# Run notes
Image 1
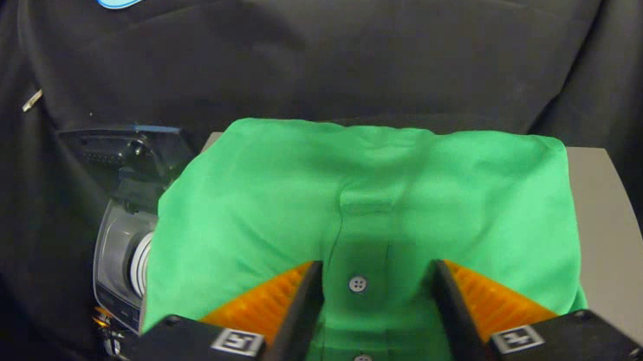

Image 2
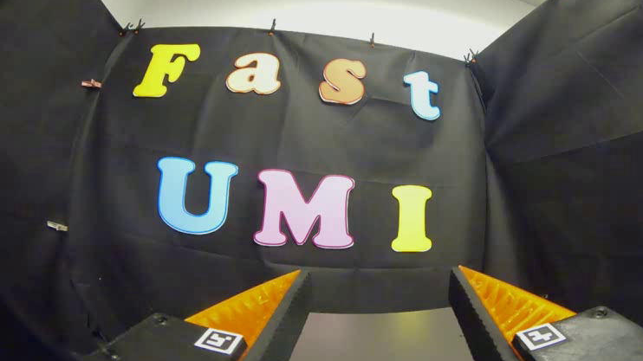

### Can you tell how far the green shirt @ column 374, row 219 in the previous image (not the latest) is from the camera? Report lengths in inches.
6.1 in

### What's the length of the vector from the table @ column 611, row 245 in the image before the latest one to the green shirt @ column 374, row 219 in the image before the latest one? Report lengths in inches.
8.0 in

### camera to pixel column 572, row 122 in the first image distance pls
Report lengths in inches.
22.1 in

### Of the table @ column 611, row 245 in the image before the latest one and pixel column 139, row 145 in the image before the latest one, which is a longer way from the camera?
pixel column 139, row 145 in the image before the latest one

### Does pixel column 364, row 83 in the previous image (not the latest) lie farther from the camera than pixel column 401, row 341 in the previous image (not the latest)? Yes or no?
yes

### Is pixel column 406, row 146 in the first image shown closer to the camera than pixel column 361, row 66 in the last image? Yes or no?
yes

